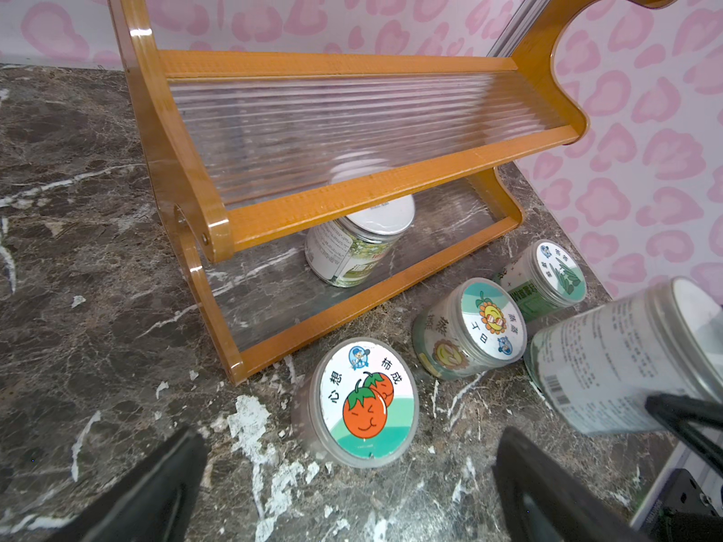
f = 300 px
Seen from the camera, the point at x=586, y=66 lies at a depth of 61 cm.
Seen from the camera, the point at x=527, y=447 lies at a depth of 9 cm.
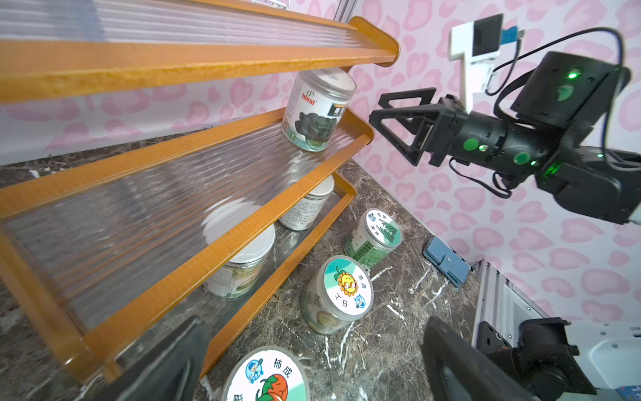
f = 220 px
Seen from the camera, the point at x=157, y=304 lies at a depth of 16 cm.
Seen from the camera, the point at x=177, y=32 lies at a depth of 12 cm.
